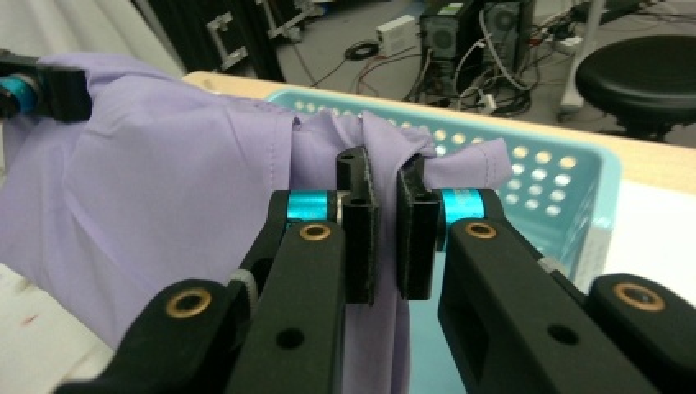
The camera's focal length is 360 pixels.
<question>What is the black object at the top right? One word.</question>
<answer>Stool</answer>
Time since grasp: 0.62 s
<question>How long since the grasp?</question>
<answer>0.62 s</answer>
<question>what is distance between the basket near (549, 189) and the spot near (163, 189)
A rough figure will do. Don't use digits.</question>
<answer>Twenty-five centimetres.</answer>
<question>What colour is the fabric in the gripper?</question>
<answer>Light purple.</answer>
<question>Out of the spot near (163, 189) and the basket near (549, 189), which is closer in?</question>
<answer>The spot near (163, 189).</answer>
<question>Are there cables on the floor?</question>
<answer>Yes, there are.</answer>
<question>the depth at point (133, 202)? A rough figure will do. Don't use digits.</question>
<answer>Fourteen centimetres.</answer>
